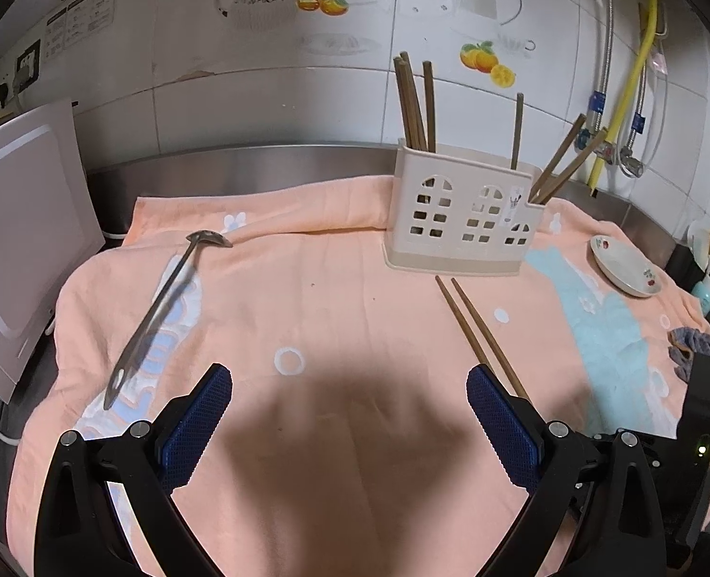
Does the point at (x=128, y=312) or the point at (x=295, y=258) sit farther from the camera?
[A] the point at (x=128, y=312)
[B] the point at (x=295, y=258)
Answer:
[B] the point at (x=295, y=258)
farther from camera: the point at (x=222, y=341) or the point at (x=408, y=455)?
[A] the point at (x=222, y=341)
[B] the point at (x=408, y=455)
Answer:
[A] the point at (x=222, y=341)
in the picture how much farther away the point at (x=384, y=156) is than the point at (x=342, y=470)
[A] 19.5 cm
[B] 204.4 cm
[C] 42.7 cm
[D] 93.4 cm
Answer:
[A] 19.5 cm
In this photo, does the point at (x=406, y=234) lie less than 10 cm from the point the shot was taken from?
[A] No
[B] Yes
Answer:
[A] No
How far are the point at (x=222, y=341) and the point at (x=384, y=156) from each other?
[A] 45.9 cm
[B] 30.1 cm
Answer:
[B] 30.1 cm
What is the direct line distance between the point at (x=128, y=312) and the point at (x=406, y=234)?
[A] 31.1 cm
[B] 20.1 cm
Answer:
[A] 31.1 cm
